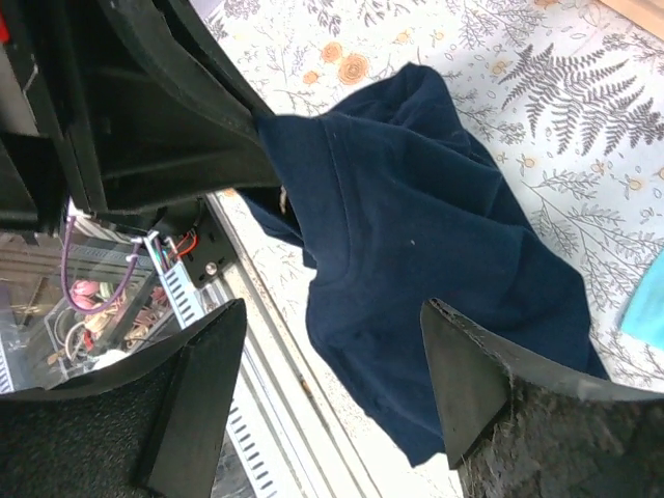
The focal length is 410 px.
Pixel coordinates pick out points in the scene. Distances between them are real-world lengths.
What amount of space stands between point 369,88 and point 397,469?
386 millimetres

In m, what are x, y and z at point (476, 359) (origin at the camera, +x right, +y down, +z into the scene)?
(0.032, 0.024, 0.091)

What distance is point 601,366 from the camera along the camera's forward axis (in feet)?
1.071

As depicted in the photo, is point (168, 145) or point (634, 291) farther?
point (634, 291)

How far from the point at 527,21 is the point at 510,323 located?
0.316 meters

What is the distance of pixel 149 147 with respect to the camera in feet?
0.452

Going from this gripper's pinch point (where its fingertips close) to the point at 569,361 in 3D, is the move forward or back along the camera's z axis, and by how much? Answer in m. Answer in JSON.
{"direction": "forward", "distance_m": 0.157}

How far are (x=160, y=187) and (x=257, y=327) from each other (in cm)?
34.4

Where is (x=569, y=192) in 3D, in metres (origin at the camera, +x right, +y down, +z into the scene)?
(0.215, -0.056, 0.371)

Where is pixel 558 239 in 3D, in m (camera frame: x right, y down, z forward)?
(0.204, -0.013, 0.369)

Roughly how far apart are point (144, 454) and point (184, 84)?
0.299 ft

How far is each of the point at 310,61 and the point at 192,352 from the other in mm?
489

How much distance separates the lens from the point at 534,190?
38.3cm

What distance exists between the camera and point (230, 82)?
0.453 ft

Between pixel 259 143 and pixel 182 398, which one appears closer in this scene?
pixel 182 398

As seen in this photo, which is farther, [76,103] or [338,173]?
[338,173]

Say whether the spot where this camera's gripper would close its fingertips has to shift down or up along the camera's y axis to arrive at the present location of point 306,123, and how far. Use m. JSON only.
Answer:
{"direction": "up", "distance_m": 0.066}

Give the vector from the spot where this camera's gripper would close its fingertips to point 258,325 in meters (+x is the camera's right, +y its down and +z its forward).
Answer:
(-0.090, 0.066, 0.330)

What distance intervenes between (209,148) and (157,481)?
0.108 m

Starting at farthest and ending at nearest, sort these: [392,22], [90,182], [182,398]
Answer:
[392,22], [90,182], [182,398]

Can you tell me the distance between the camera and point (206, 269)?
50.7 centimetres

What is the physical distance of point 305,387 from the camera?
1.457ft

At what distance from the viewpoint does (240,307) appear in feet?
0.448

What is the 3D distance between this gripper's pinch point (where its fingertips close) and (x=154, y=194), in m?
0.080

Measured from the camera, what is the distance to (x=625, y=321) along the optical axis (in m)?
0.333

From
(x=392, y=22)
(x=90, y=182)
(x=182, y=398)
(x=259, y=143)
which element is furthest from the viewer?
(x=392, y=22)

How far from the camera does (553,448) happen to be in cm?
5.9
